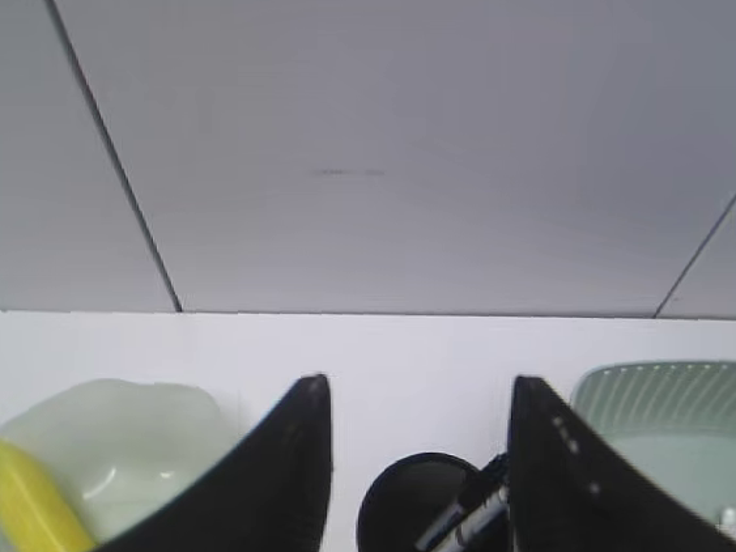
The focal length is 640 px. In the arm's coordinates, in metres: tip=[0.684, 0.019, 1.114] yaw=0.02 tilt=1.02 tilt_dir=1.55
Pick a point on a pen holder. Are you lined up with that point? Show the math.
Pen holder: pixel (432, 523)
Where the gripper would land if it went straight down: below the image
Offset right in the image ≈ 0.030 m
Offset up in the image ≈ 0.053 m
Image right, in the arm's axes = (cos(yaw), sin(yaw)) = (cos(0.02), sin(0.02)) = (1.000, 0.020)
Image up, in the arm's axes = (-sin(yaw), cos(yaw)) = (-0.020, 1.000)
Move = offset right × image right + offset up × image up = 0.030 × (1.000, 0.020) + 0.053 × (-0.020, 1.000) = (0.029, 0.054) m
New position = tip + move = (0.684, 0.019) + (0.029, 0.054) = (0.713, 0.073) m
Distance to move = √(0.029² + 0.054²) = 0.061 m
Lined up (within 0.02 m)? 0.061 ≥ 0.02, so no
